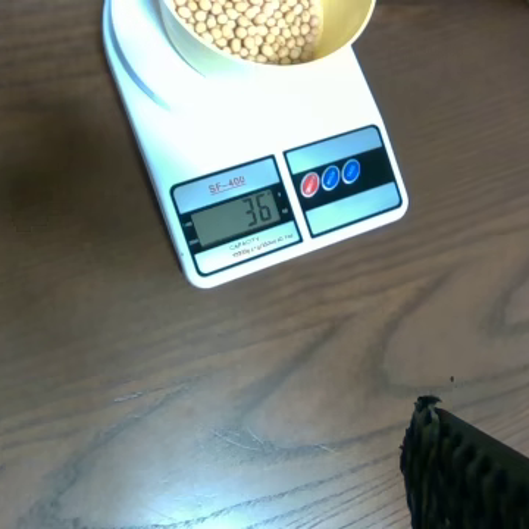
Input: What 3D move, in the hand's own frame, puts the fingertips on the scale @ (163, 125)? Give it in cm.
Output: left 1.9, up 2.3 and forward 21.1
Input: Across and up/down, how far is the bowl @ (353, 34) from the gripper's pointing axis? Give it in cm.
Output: right 7.7 and up 7.1
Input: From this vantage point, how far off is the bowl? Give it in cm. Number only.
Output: 23.4
